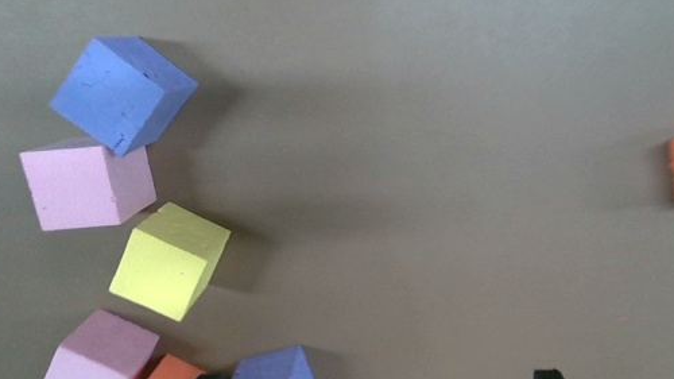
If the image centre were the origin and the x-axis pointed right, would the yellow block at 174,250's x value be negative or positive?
negative

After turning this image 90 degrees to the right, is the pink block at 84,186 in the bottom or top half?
top

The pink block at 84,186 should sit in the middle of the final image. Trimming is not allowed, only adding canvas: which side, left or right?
left

